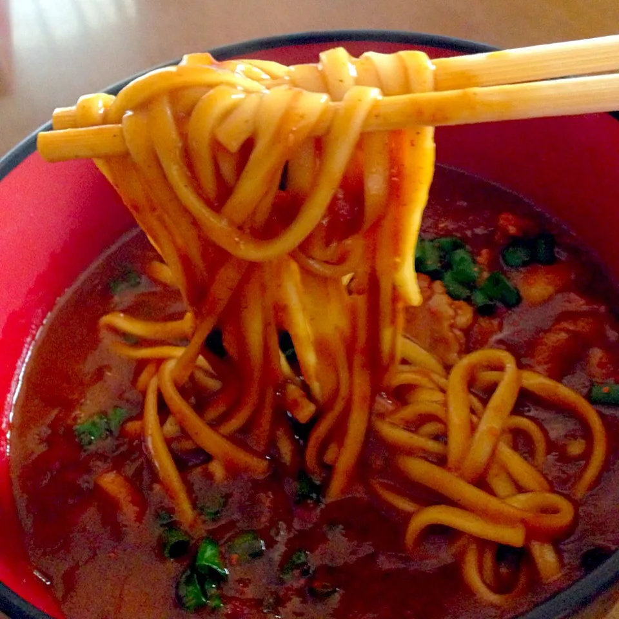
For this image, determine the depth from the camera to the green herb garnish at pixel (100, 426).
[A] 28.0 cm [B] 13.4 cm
A
